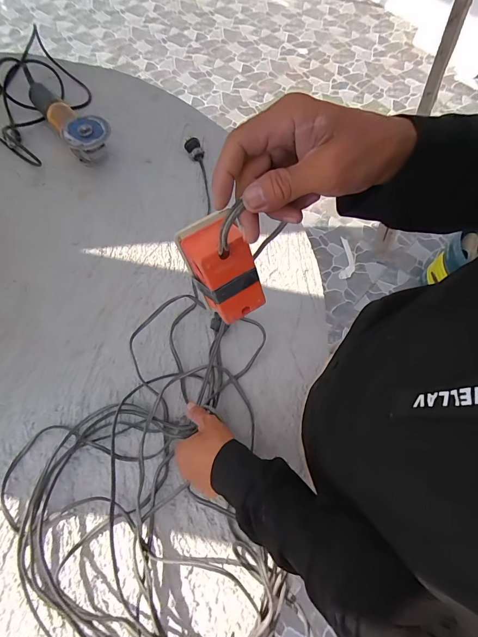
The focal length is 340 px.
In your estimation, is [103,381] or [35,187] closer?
[103,381]

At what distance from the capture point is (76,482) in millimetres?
531

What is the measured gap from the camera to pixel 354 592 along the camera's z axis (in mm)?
282

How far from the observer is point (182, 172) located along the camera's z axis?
769mm

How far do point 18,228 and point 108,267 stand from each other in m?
0.215

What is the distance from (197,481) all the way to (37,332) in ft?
1.326

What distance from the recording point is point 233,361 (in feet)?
1.972

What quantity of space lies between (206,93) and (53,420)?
201.0 cm

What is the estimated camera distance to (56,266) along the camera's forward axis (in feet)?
2.179

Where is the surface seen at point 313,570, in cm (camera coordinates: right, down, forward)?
(6.7, 22.7, 30.3)

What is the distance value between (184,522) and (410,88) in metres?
2.455

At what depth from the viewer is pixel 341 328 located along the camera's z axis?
141.6cm

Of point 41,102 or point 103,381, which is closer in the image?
point 103,381

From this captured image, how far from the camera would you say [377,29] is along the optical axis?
2166 millimetres

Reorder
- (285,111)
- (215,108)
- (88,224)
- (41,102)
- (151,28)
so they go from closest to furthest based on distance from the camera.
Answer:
(285,111), (88,224), (41,102), (215,108), (151,28)

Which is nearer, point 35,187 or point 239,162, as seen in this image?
point 239,162

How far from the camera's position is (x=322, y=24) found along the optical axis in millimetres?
2200

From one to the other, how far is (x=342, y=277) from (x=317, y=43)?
1.664m

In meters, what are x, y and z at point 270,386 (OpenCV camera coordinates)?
(0.056, 0.120, 0.591)

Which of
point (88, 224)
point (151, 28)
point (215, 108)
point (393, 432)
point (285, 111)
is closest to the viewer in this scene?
point (285, 111)

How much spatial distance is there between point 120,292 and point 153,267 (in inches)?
3.25

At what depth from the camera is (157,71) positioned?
2.017 m

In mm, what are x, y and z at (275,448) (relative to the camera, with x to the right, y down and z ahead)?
(59, 212, 547)
